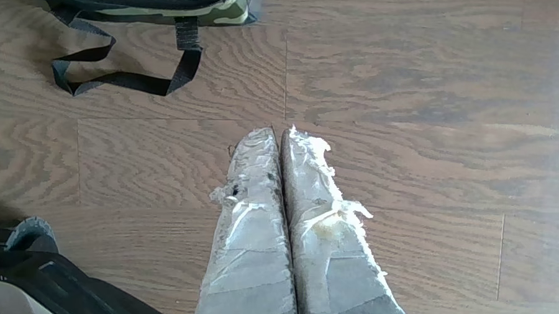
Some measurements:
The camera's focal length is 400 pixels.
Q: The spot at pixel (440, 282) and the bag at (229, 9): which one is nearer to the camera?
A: the bag at (229, 9)
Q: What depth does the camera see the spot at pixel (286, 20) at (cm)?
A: 56.1 cm
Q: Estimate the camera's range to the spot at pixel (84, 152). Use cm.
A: 55.5 cm
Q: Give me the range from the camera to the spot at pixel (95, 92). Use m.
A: 0.551 m
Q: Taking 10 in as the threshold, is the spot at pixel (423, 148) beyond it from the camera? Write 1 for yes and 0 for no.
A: 1
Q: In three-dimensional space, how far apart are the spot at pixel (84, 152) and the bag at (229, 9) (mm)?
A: 305 mm
